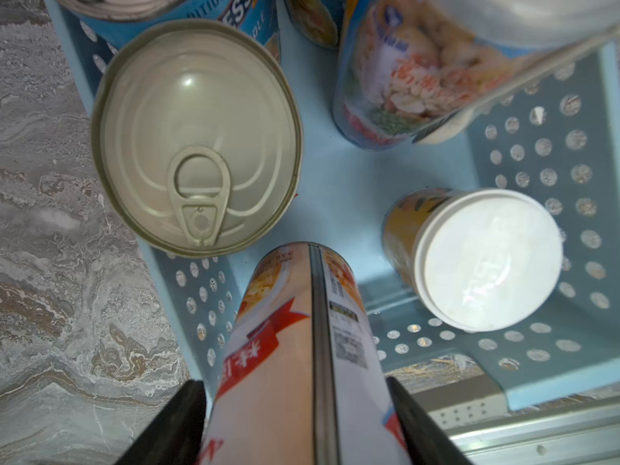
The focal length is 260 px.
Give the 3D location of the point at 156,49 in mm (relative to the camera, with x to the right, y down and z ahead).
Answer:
(-47, -52, 78)

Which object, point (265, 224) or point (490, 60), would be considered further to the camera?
point (265, 224)

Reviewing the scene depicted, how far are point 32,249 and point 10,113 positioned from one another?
8.9cm

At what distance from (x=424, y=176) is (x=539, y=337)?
0.373ft

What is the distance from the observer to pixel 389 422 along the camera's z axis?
0.065 meters

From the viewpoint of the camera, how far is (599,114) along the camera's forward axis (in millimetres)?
131

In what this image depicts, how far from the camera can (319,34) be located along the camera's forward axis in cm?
16.8

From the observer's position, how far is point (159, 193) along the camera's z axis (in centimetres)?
8.7

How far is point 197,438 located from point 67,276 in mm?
187

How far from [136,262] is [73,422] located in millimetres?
142

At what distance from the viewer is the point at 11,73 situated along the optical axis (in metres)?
0.163

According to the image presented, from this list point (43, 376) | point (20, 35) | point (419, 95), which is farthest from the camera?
point (43, 376)

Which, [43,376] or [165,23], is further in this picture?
[43,376]

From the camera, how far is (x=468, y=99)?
9.0cm

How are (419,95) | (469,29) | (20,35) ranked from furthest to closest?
(20,35), (419,95), (469,29)

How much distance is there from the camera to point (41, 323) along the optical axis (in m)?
0.193

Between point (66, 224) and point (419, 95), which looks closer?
point (419, 95)

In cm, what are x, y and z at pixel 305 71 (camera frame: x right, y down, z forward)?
(-0.4, -10.3, 18.4)

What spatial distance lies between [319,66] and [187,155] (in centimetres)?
14.0

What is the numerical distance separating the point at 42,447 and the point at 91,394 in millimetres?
64

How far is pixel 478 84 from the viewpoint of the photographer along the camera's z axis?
0.268 feet

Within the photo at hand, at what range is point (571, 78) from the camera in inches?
5.42

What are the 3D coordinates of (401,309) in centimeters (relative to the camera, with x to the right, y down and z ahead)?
(6.7, 5.4, 20.3)
